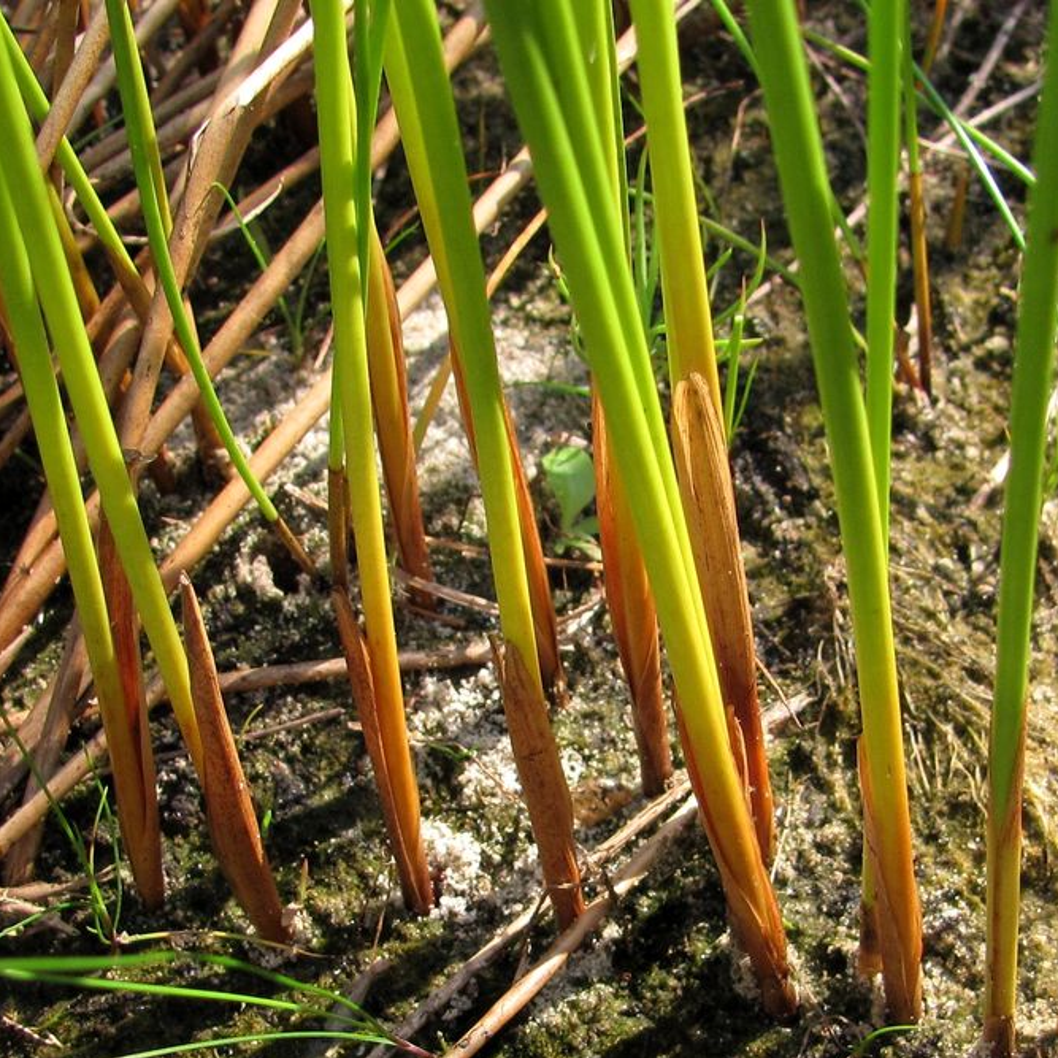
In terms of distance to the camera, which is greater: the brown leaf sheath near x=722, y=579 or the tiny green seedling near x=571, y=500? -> The tiny green seedling
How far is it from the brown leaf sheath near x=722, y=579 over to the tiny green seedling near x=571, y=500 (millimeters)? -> Approx. 70 millimeters
